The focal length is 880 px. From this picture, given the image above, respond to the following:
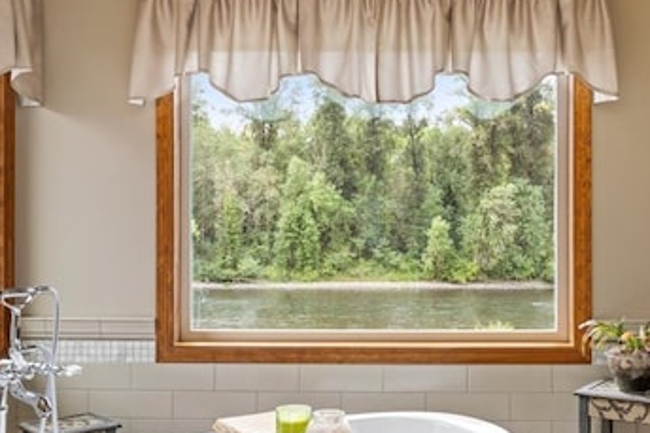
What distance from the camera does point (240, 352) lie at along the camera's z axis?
11.9ft

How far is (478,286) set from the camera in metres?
3.70

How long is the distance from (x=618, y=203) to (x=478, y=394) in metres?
0.98

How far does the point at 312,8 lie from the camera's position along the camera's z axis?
3.54 m

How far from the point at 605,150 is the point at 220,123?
163cm

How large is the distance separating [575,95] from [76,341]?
2310mm

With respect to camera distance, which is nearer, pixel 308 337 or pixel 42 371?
pixel 42 371

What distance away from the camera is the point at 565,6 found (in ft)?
11.4

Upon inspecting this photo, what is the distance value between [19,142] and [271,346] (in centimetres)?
133

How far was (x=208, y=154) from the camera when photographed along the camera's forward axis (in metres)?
3.78

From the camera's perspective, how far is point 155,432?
3663 millimetres

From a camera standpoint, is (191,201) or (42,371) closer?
(42,371)

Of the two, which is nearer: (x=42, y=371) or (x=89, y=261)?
(x=42, y=371)

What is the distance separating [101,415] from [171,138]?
1177 millimetres

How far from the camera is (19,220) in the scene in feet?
12.1

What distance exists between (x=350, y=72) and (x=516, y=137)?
0.77 metres

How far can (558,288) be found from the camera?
12.0 feet

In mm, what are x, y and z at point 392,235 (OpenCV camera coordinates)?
(287, 81, 3721)

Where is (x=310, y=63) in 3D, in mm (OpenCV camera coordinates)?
(-55, -614, 3534)

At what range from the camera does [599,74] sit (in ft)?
11.3

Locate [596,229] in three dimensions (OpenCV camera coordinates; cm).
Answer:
(112, 5, 356)
